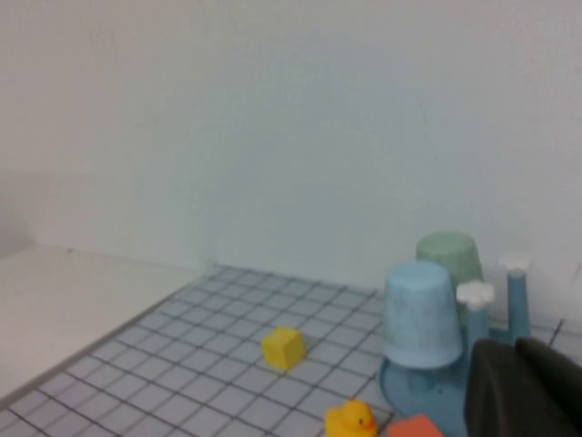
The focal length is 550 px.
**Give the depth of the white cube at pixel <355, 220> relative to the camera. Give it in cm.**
white cube not visible

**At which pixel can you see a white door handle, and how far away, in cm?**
not in this picture

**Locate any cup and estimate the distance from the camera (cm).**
<419, 314>, 46.0 centimeters

